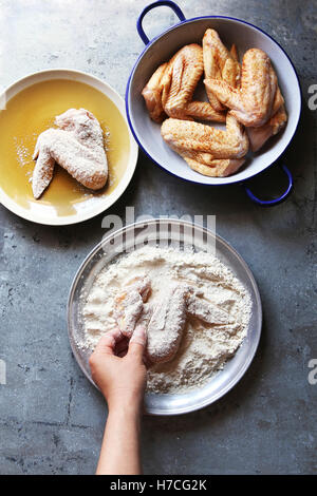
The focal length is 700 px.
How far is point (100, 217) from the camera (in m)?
1.012
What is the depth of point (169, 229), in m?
1.000
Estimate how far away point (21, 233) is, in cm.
101.9
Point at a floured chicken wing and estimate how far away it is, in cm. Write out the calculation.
Location: (71, 151)
Edges: (33, 193), (98, 122)
Size in the image = √((98 - 33)² + (193 - 122)²) = 96 px
Physical size ≈ 13.7 cm
Distance from the camera = focal length × physical size / size in the image = 700 × 13.7 / 96 = 99.9 cm
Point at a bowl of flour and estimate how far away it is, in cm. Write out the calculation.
Location: (201, 331)
Edges: (101, 243), (243, 372)
Size in the image = √((243 - 101)² + (372 - 243)²) = 192 px
Physical size ≈ 27.1 cm
Distance from the camera = focal length × physical size / size in the image = 700 × 27.1 / 192 = 98.8 cm
